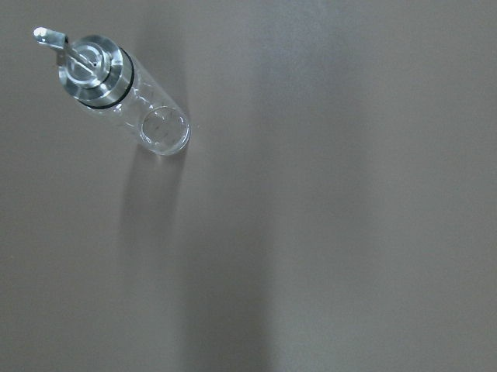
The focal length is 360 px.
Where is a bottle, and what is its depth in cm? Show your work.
Pixel: (112, 87)
Edges: (87, 110), (137, 60)
Apparent span = sqrt((137 - 87)^2 + (110 - 60)^2) = 71 px
Physical span ≈ 5.5 cm
Depth = focal length * physical span / apparent span = 360 * 5.5 / 71 = 27.9 cm
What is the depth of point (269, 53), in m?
0.426
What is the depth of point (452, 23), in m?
0.410
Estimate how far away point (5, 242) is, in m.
0.429
